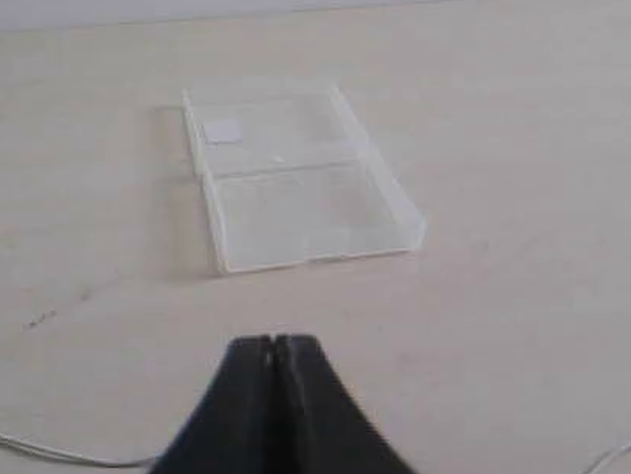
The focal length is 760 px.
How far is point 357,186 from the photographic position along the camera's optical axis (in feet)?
1.517

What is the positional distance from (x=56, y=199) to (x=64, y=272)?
0.066 meters

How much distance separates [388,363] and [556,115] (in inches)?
10.76

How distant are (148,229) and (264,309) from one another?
0.300ft

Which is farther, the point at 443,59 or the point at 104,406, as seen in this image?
the point at 443,59

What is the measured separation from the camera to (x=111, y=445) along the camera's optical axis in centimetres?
31.2

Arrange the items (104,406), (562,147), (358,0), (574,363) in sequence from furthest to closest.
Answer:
(358,0) → (562,147) → (574,363) → (104,406)

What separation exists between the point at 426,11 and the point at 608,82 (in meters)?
0.179

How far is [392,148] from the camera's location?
500 millimetres

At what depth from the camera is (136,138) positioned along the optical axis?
0.498 metres

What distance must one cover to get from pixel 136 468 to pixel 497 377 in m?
0.162

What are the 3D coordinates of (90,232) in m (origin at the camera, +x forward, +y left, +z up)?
(0.418, 0.126, 0.002)

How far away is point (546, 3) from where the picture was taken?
0.708 m

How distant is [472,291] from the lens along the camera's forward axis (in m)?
0.396

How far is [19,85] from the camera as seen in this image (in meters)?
0.547

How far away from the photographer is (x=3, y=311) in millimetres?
368

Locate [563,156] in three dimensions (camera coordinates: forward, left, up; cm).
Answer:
(50.0, -15.9, 5.2)

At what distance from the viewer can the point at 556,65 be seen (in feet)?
1.988

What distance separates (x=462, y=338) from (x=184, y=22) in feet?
1.345

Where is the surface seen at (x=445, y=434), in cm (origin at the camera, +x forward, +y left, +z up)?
(32.6, -5.3, -8.1)

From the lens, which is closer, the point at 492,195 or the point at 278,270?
the point at 278,270

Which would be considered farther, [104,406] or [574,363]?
[574,363]

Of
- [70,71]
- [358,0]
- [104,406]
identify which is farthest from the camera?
[358,0]
